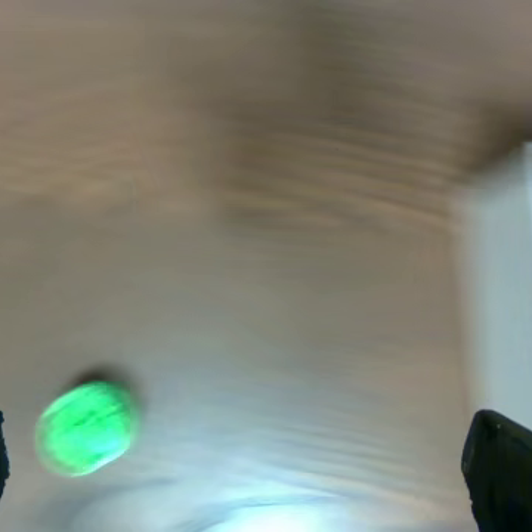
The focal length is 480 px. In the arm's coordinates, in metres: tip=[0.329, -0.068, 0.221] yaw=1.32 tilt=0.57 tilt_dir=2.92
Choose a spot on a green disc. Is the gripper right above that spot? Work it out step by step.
Green disc: pixel (84, 430)
Where the gripper would land: (232, 354)
Error right in the picture ≈ -0.092 m
Error up in the picture ≈ -0.047 m
Picture right, in the arm's axes = (cos(yaw), sin(yaw)) = (cos(1.32), sin(1.32)) = (0.248, 0.969)
Picture up, in the arm's axes = (-sin(yaw), cos(yaw)) = (-0.969, 0.248)
Move = error right × picture right + error up × picture up = -0.092 × (0.248, 0.969) + (-0.047) × (-0.969, 0.248) = (0.023, -0.101) m
New position = tip + move = (0.329, -0.068) + (0.023, -0.101) = (0.352, -0.169) m
Length of the move = √(0.023² + (-0.101)²) = 0.104 m
Lined up (within 0.02 m)? 0.104 ≥ 0.02, so no
